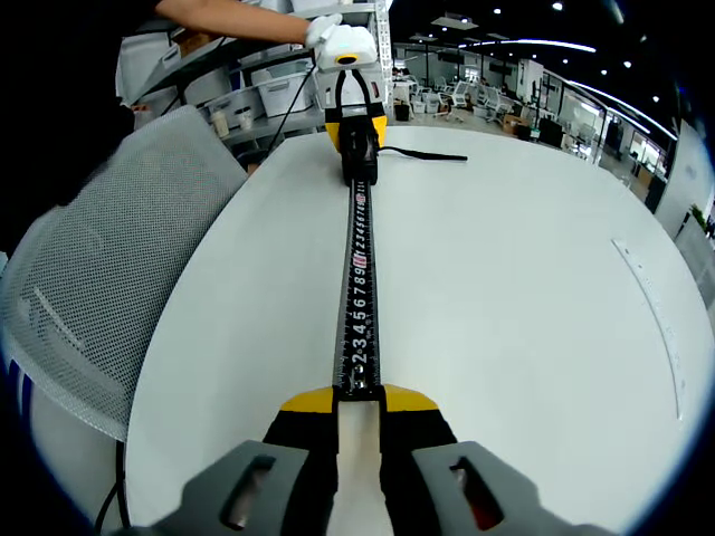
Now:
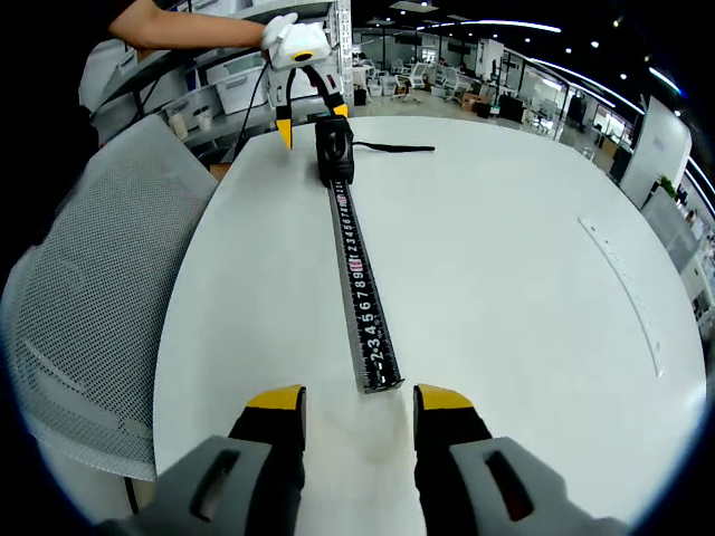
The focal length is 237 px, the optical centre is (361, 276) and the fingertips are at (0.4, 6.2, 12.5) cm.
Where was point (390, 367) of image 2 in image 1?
[371, 372]
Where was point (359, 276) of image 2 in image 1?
[360, 272]
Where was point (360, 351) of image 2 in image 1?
[341, 349]
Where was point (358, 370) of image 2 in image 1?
[335, 369]
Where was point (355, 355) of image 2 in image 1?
[337, 354]
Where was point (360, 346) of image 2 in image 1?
[343, 344]
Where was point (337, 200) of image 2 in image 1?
[356, 199]
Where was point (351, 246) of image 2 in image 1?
[359, 242]
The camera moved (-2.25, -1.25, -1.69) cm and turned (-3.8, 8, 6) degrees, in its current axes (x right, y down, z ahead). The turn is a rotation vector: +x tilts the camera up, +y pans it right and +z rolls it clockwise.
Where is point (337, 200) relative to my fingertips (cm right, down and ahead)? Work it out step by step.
In image 1: (356, 199)
Lens distortion: small
Without the rotation = (356, 199) rotated by (3.8, -8, -6) degrees = (313, 183)
Shift in x = 313 - 337 = -24 px
Pixels from centre = 313 - 361 = -48 px
Depth = (focal length · move right - pixels from centre · move ahead) / shift = (237 · (-2.25) - (-48) · (-1.69)) / (-24) = (-533.25 - 81.12) / (-24) = -614.37 / (-24) = 25.6 cm
Right of the camera ≈ -2.6 cm
Down from the camera ≈ -8.6 cm
From the fingertips = (right, down, depth) - fingertips = (-2.6, -8.6, 25.6) - (0.4, 6.2, 12.5) = (-3.0, -14.8, 13.1) cm
Between the fingers? no
